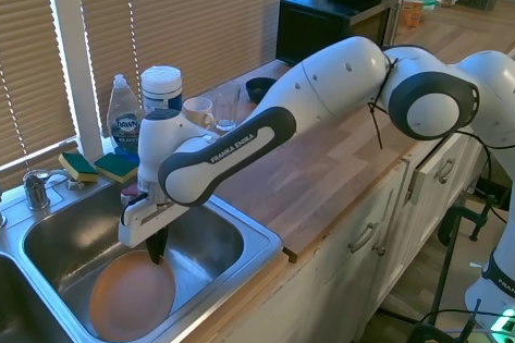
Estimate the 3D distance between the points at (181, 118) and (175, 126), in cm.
2.5
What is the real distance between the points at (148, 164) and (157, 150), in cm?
3.8
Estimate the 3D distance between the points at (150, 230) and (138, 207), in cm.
6.5
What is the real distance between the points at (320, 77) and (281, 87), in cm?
6.6
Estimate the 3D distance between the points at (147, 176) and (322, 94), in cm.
37.0
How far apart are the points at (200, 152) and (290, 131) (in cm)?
15.3
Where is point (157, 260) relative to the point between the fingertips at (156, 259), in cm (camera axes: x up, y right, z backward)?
0.3, 0.4, 1.7
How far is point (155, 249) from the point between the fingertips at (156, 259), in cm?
4.4
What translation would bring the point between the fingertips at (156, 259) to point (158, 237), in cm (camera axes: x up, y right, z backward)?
5.8, 0.8, 3.7
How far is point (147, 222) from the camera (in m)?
0.87
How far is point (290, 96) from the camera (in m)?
0.71
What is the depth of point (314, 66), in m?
0.71
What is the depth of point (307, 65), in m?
0.72
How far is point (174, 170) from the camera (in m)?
0.74
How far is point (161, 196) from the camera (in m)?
0.86
